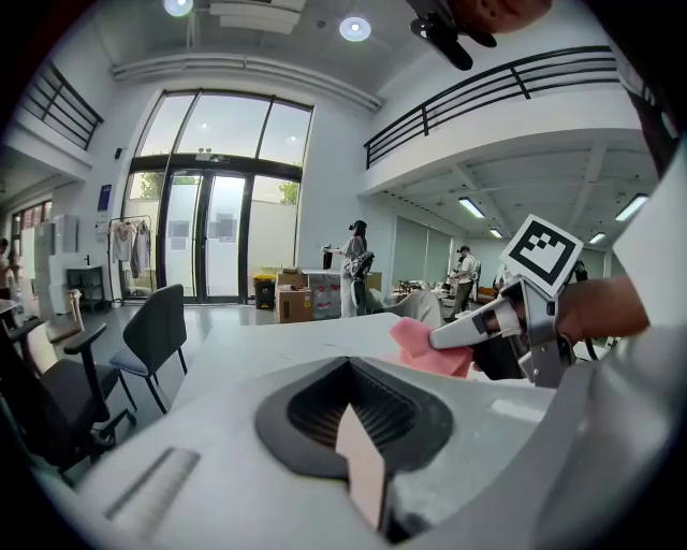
When you look at this photo, can you tell me which of the two, the spot at pixel (x=469, y=343) or the cloth near (x=424, y=346), is positioned farther away from the camera that took it?
cloth near (x=424, y=346)
Is the spot at pixel (x=414, y=246) located more distant from the camera compared to the spot at pixel (x=218, y=273)? Answer yes or no.
Yes
i need the depth for the spot at pixel (x=347, y=341)
[m] A rough figure will do.
0.5
What depth would a depth sensor at the camera report for the spot at pixel (x=370, y=285), in m? A rough figure will do.
3.5
When you look at this picture and think about how far things are from the camera, which would you say is nearer, the spot at pixel (x=418, y=259) or the spot at pixel (x=279, y=252)?
spot at pixel (x=279, y=252)
Distance from the cloth near (x=424, y=346) to the spot at pixel (x=414, y=246), in m? A rough figure will do.
4.3
